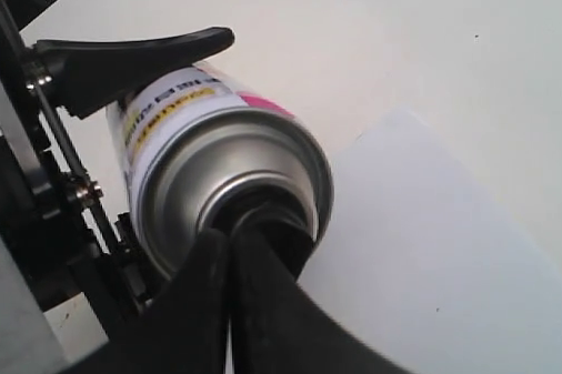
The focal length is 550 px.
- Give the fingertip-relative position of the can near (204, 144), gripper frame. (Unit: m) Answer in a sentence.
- The arm brings its fingertips to the can near (204, 144) by translating the gripper 0.006 meters to the left, 0.020 meters up and 0.044 meters forward.
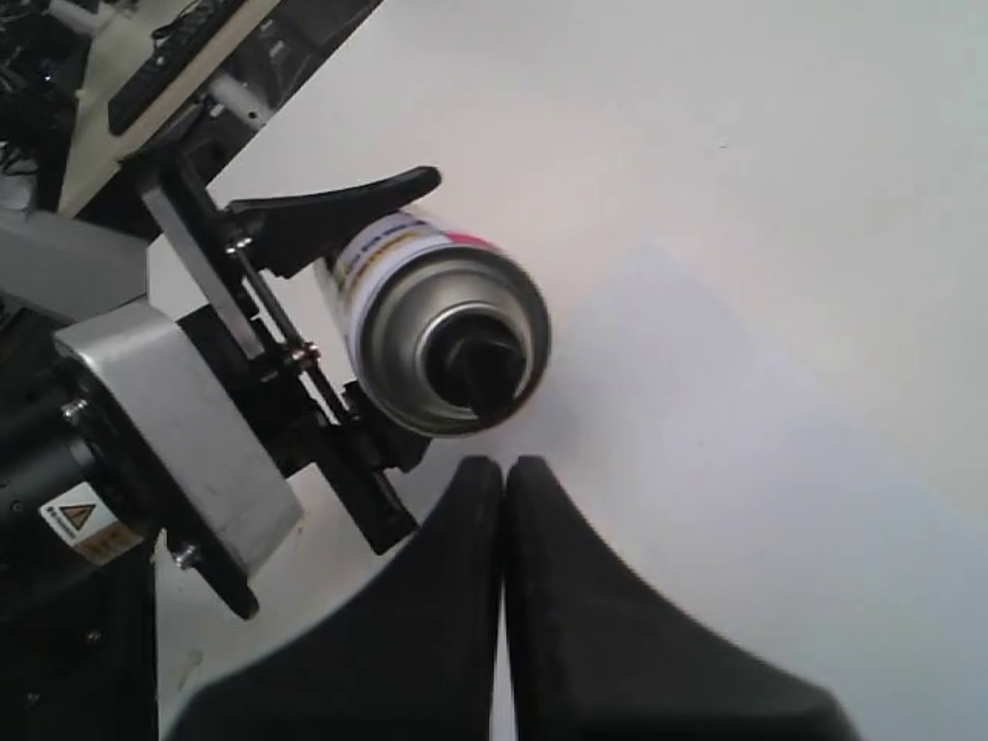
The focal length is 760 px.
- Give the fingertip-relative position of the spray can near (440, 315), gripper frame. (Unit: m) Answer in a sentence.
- The arm brings its fingertips to the spray can near (440, 315) by translating the gripper 0.015 meters to the left, 0.003 meters up and 0.108 meters forward.
